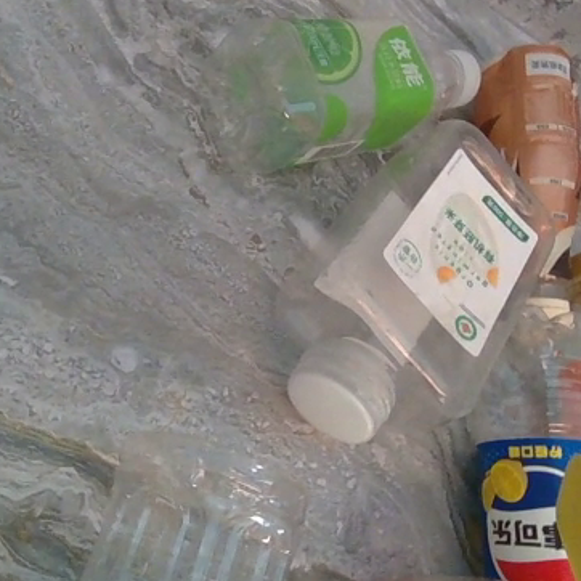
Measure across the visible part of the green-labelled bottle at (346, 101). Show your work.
Actual span ≈ 5.9 cm
Opposite edges: (339, 19), (351, 150)
Span in pixels = √((351 - 339)² + (150 - 19)²) = 132 px
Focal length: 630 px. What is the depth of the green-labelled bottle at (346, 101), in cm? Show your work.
Depth = focal length · actual span / span in pixels = 630 · 5.9 / 132 = 28.2 cm
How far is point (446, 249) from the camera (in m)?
0.28
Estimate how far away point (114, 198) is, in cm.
26.3
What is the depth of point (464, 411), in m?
0.25
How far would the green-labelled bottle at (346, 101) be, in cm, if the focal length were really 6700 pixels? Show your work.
Depth = focal length · actual span / span in pixels = 6700 · 5.9 / 132 = 299.5 cm
